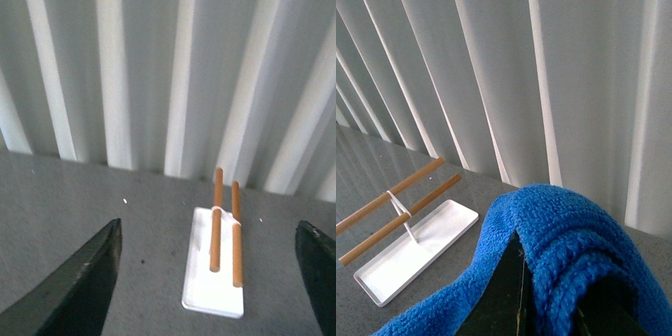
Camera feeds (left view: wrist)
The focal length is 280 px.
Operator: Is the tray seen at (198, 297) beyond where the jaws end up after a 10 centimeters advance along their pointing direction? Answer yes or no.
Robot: yes
